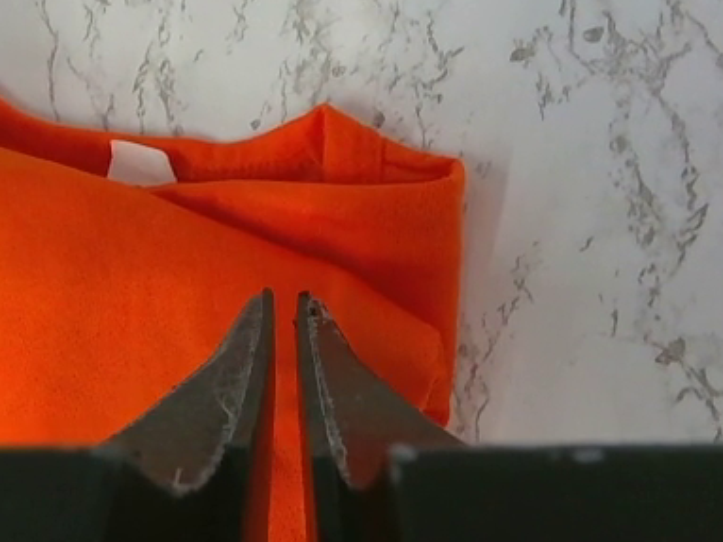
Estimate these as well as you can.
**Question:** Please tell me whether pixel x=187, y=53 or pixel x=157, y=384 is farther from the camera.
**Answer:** pixel x=187, y=53

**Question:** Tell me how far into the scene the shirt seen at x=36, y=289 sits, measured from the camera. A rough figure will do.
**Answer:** roughly 191 mm

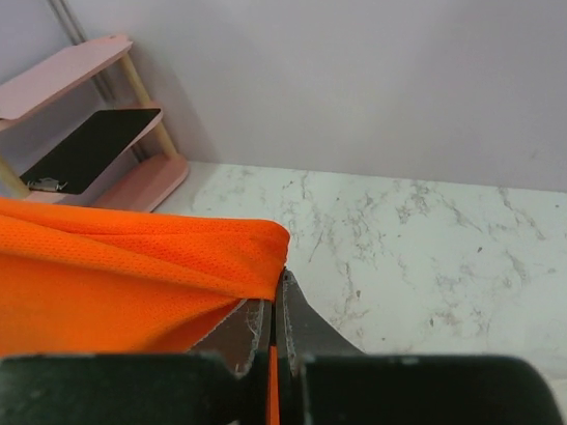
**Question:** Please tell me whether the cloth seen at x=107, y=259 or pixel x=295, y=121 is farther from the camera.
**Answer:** pixel x=295, y=121

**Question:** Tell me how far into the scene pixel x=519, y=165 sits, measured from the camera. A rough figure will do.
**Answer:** roughly 767 mm

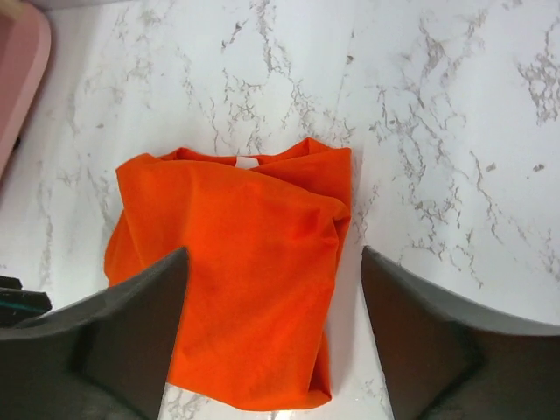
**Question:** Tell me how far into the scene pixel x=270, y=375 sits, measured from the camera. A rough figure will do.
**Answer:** roughly 239 mm

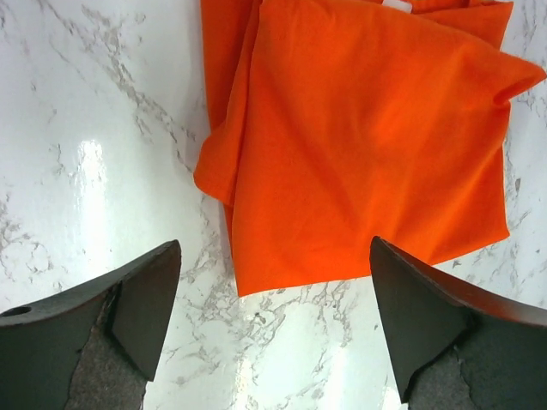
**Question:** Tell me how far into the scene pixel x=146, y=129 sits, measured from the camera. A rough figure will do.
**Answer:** roughly 215 mm

